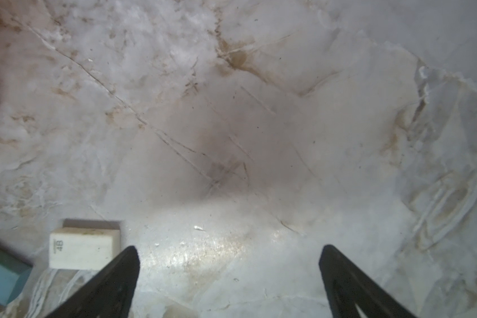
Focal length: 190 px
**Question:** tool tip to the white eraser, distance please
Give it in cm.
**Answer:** 10.8 centimeters

